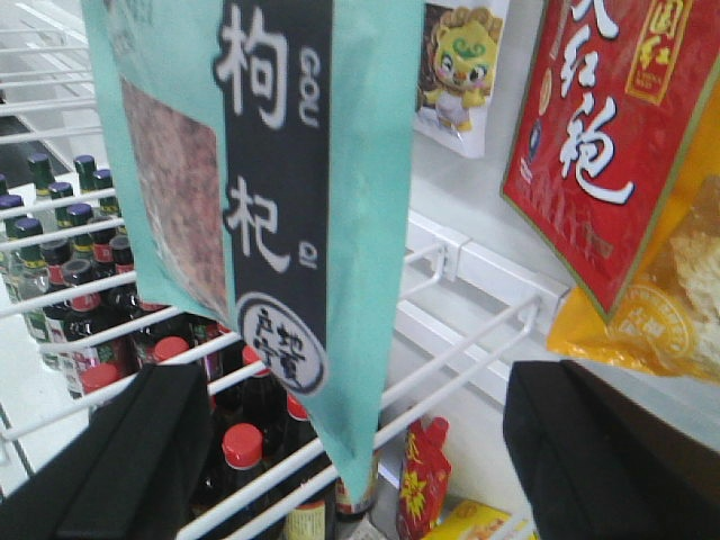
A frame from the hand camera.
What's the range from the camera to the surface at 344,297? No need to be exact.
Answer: roughly 0.13m
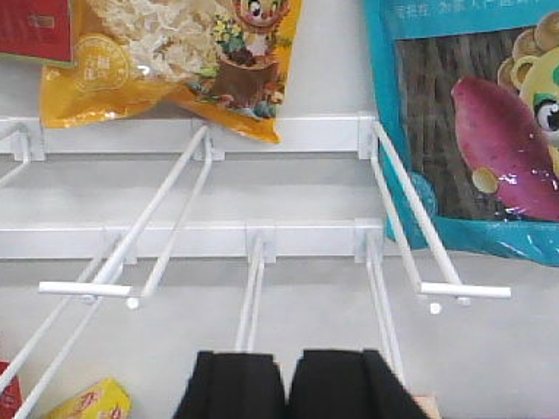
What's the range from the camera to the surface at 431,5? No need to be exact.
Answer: roughly 0.50m
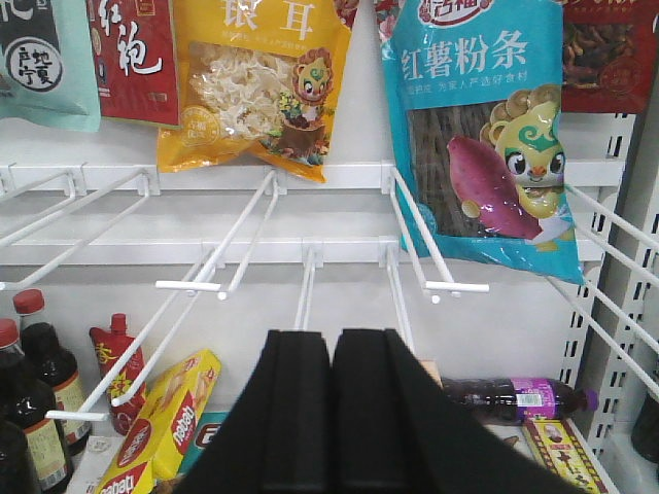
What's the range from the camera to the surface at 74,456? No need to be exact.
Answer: roughly 0.66m
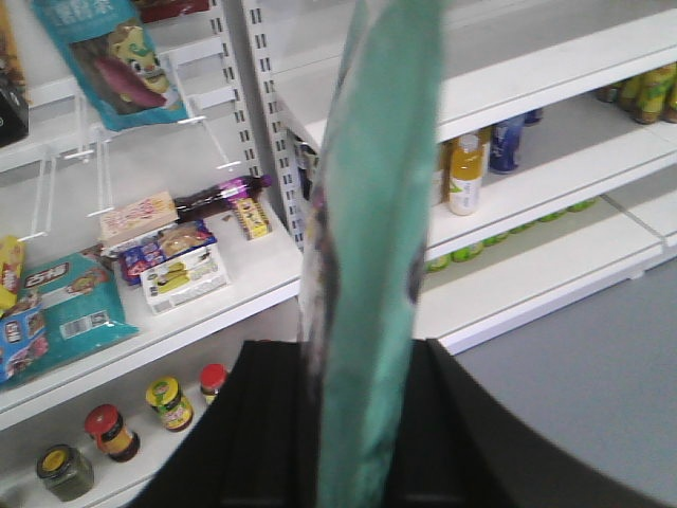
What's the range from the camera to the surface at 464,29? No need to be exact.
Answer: roughly 1.21m
